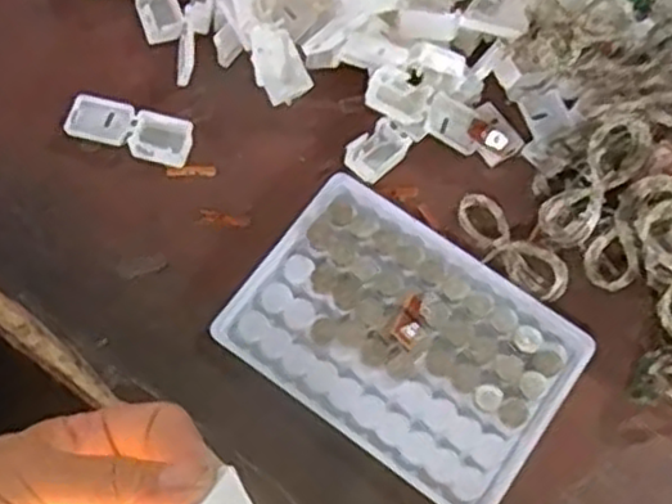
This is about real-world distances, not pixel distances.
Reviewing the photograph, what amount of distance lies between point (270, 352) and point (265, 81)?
0.120m

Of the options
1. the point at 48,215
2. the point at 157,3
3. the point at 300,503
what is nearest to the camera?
the point at 300,503

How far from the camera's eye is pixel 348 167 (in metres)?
0.392

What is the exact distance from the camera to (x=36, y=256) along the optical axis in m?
0.364

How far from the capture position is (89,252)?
1.204 ft

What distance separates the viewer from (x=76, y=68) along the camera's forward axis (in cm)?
39.8

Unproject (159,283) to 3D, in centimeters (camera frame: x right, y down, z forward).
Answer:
(-7.5, 1.3, 36.7)

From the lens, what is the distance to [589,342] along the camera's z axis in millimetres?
368

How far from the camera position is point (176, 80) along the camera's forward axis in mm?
405

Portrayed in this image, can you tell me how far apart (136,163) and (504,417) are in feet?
0.625

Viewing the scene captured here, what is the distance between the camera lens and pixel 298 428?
1.132 feet

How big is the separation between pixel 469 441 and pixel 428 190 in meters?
0.112

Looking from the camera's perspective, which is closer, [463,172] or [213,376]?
[213,376]

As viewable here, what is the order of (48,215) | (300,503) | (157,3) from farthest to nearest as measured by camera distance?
(157,3) > (48,215) > (300,503)

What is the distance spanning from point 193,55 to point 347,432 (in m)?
0.187

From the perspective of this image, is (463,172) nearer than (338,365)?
No

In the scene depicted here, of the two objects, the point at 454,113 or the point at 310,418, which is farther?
the point at 454,113

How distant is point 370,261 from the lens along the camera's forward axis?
37.4 centimetres

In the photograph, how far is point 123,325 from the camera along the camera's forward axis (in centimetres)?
35.7

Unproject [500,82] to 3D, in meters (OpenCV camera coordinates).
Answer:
(0.073, -0.076, 0.404)

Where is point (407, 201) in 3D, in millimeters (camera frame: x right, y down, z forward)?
(31, -22, 393)

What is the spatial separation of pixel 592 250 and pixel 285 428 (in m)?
0.146

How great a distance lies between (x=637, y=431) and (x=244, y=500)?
0.177 meters
